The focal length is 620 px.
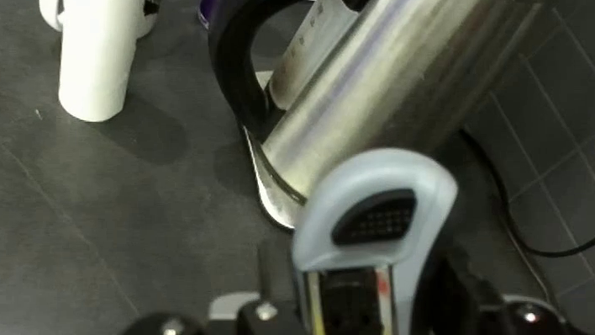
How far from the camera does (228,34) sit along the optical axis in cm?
40.2

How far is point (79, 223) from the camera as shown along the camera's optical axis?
450 mm

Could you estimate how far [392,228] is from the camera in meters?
0.159

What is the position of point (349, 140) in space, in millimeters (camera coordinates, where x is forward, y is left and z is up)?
(467, -38, 20)

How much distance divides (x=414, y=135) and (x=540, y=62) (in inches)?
7.83

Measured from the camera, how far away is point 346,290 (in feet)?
0.530

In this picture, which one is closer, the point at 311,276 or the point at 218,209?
the point at 311,276

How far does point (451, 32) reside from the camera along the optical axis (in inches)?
15.53

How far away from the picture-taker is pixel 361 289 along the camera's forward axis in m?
0.162

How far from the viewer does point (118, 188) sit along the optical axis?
47.9 centimetres

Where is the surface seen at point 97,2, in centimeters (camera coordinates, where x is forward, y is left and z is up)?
(40.6, 13.1, 10.8)

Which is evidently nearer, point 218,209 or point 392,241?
point 392,241

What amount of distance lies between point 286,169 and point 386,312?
35.2cm

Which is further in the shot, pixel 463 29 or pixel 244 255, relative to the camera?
pixel 244 255

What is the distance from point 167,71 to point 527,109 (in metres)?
0.339

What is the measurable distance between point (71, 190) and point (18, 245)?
0.061 metres

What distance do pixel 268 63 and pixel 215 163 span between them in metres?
0.144

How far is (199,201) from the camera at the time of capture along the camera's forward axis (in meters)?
0.502

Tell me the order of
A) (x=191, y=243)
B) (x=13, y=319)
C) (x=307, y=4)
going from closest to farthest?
(x=13, y=319), (x=191, y=243), (x=307, y=4)

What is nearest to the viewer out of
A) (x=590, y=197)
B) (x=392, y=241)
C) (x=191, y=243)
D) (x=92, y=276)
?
(x=392, y=241)

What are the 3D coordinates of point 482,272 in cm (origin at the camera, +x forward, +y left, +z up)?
(57.3, -16.9, -9.7)

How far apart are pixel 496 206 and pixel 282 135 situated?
0.839 ft

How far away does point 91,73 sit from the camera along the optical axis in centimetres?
46.2
